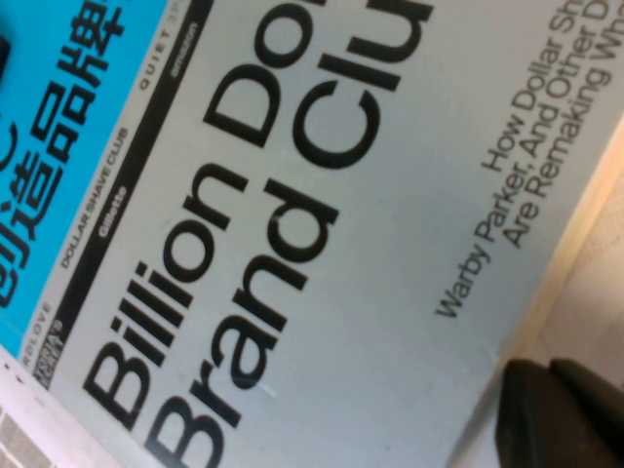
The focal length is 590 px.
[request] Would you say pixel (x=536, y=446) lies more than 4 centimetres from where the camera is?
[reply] yes
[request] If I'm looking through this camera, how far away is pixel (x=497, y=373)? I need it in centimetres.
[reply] 11.7 centimetres
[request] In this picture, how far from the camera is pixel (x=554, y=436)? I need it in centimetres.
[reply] 8.7 centimetres
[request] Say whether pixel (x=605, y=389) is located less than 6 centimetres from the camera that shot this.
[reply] no
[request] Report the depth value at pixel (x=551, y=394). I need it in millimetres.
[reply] 99 millimetres
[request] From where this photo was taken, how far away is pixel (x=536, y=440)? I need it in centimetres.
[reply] 8.9 centimetres
